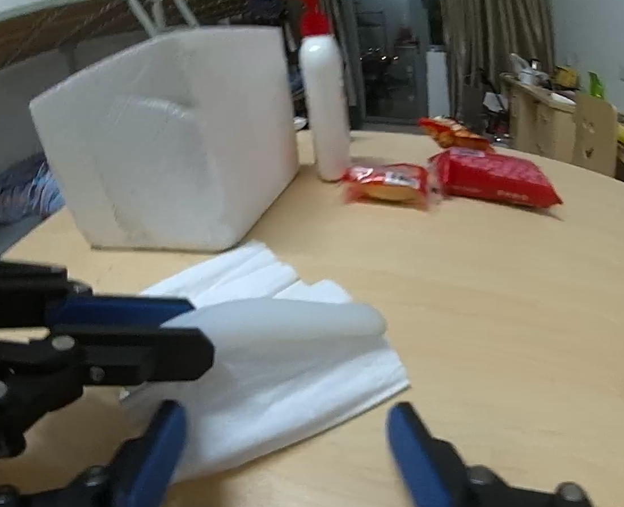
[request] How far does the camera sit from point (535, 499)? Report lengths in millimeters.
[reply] 57
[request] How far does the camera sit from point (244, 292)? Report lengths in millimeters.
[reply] 202
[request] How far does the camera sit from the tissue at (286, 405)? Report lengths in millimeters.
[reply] 123
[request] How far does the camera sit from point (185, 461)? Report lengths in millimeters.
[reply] 103
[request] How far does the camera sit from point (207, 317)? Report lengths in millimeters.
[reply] 112
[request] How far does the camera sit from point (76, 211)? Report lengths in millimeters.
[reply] 262
